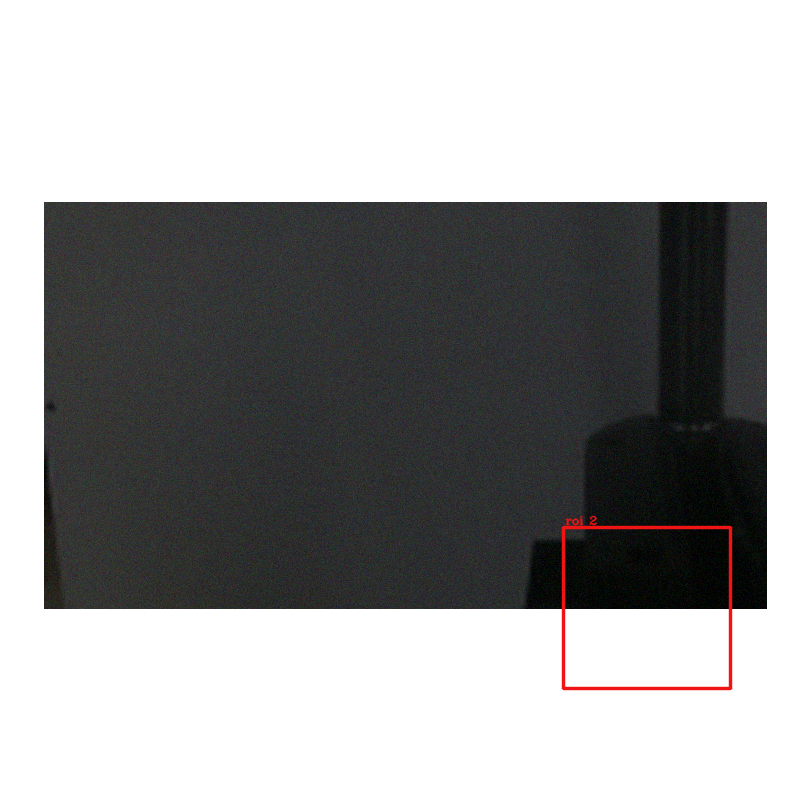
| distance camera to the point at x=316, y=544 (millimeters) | 177 |
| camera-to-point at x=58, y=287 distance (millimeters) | 196 |
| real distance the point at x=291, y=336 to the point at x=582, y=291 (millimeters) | 56 |
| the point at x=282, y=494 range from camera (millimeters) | 180 |
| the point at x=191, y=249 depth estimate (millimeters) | 188 |
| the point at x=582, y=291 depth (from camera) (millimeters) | 163 |
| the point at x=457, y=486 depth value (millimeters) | 169 |
